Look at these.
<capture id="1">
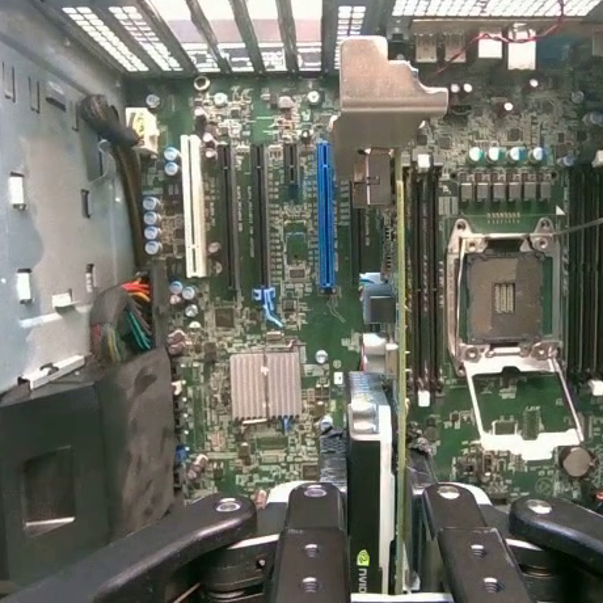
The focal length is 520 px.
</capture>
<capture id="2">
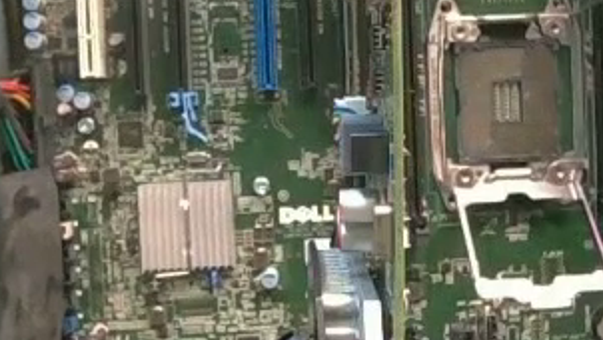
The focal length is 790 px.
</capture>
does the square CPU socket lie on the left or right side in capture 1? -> right
